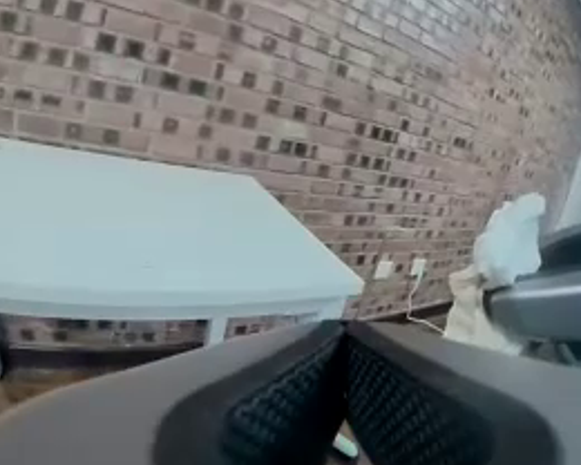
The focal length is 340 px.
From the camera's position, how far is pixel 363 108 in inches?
44.88

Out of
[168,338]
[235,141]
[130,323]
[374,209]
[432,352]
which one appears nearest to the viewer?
[432,352]

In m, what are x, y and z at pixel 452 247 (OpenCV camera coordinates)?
(0.889, 0.107, 1.759)

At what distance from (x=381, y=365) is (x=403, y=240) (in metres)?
1.53

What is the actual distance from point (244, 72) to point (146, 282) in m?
0.72

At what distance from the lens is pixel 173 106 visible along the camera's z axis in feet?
2.89

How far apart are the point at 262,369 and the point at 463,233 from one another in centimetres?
195.1

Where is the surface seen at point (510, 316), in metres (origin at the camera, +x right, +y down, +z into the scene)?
(0.102, 0.044, 0.142)

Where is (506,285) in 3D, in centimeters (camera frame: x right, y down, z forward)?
(10.1, 2.9, 14.5)

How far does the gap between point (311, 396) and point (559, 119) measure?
2773mm

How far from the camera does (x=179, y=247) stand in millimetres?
546

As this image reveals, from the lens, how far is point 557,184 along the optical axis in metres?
2.22

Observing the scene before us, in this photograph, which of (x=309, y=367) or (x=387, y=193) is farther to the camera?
(x=387, y=193)

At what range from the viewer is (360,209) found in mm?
1339

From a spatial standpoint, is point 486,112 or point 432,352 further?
point 486,112

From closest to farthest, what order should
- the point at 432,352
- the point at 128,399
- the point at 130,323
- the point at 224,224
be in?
the point at 128,399
the point at 432,352
the point at 224,224
the point at 130,323

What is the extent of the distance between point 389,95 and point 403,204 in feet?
1.65

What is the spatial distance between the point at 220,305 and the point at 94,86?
685 mm

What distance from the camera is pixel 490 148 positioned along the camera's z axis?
1.59 metres

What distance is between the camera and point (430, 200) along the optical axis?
4.954ft

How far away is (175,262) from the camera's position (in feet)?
1.64

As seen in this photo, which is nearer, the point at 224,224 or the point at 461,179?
the point at 224,224

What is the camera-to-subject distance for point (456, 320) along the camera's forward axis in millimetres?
171
